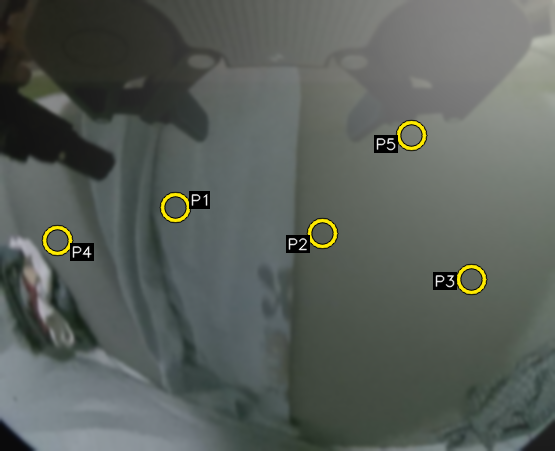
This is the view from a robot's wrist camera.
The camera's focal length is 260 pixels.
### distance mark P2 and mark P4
around 539 millimetres

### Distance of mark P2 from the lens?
around 202 millimetres

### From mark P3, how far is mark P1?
around 296 millimetres

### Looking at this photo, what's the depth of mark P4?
around 405 millimetres

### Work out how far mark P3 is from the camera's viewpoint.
around 169 millimetres

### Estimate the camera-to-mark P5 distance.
around 152 millimetres

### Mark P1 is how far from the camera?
around 237 millimetres

